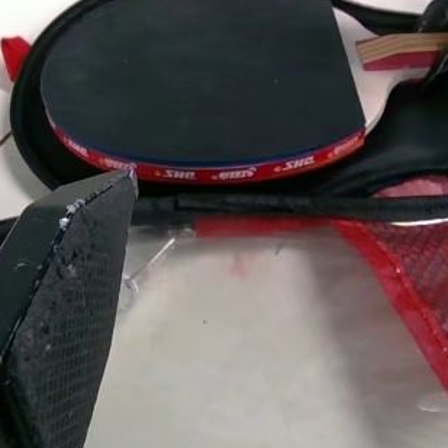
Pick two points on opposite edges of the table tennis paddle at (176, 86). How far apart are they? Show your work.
Real size: about 16.0 cm
Edges: (41, 86), (393, 86)
Apparent size = 393 - 41 = 352 px
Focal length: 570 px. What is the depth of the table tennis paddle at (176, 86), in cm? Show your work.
Depth = focal length * real size / apparent size = 570 * 16.0 / 352 = 25.9 cm
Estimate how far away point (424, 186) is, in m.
0.238
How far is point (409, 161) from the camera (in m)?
0.248
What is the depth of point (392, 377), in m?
0.200
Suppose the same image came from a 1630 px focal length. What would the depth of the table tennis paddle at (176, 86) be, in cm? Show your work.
Depth = focal length * real size / apparent size = 1630 * 16.0 / 352 = 74.1 cm
